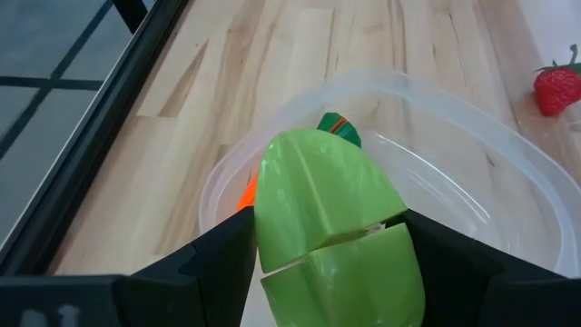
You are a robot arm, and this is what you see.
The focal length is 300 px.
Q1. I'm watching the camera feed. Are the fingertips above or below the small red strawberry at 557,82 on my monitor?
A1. below

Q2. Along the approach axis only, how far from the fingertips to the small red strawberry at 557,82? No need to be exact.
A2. about 122mm

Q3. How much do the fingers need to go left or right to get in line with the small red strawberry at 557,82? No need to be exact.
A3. right by 180mm

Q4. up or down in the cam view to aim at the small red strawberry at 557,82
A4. up

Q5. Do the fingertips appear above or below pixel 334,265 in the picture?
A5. above

